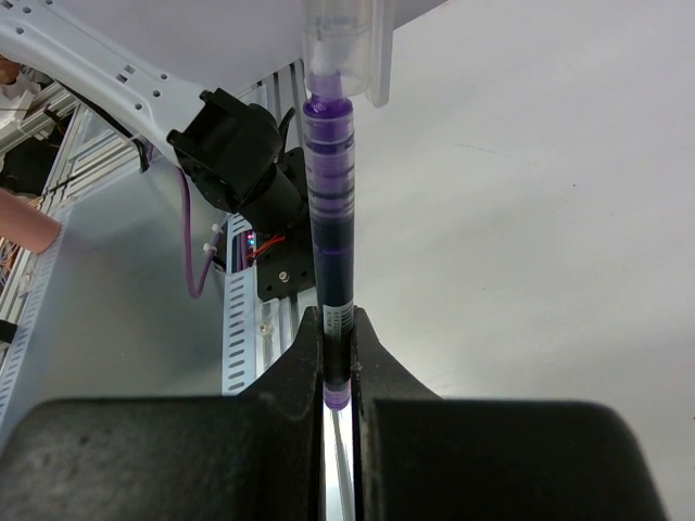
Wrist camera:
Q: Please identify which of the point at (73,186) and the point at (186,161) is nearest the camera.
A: The point at (186,161)
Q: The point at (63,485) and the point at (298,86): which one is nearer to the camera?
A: The point at (63,485)
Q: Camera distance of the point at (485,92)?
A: 17.3 in
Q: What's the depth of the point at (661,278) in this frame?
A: 11.1 in
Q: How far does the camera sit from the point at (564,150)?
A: 14.4 in
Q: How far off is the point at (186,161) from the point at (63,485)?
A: 14.3 in
